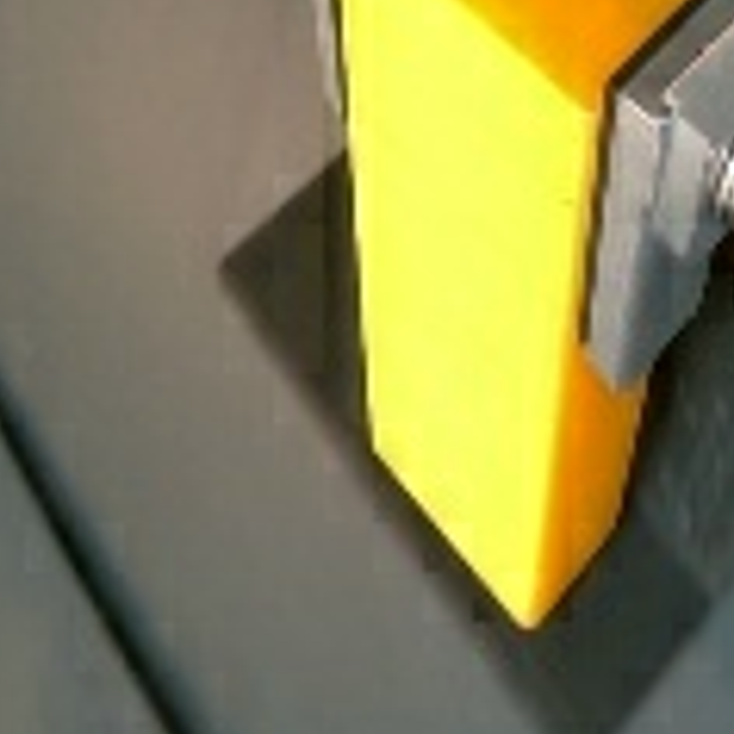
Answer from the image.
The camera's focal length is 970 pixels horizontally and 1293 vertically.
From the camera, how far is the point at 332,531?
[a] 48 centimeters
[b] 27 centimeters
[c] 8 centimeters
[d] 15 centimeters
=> b
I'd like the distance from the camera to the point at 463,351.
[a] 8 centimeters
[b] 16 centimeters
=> b
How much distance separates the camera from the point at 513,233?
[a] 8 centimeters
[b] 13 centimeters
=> b
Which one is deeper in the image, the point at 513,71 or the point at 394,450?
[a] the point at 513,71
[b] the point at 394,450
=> b
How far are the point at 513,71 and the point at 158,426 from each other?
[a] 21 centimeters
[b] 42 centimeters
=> a
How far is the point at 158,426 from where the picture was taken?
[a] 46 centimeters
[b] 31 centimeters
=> b
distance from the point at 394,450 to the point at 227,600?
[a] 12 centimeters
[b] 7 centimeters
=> a
